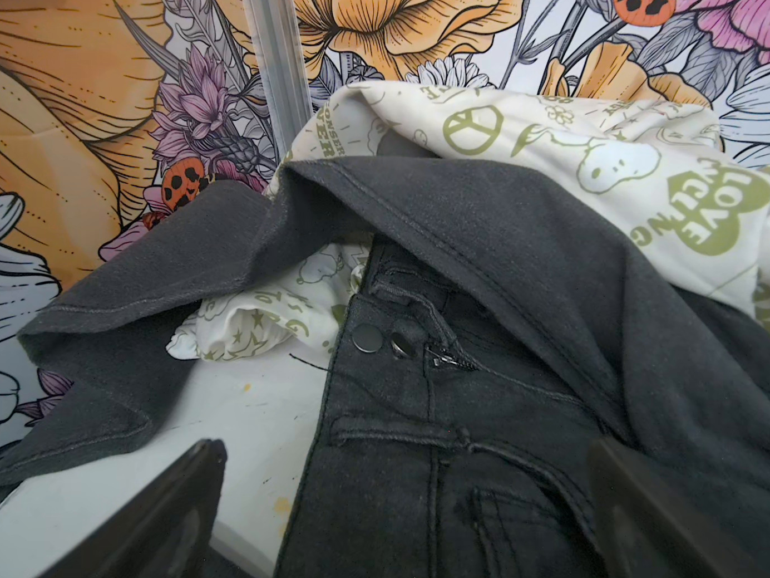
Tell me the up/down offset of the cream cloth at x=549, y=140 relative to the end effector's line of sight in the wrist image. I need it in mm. 52 mm up
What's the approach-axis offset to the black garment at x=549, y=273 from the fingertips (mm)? approximately 76 mm
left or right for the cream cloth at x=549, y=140 right
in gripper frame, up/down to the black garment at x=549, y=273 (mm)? 8 mm up
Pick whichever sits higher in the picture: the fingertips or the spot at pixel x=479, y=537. the fingertips
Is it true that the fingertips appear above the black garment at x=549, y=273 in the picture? no
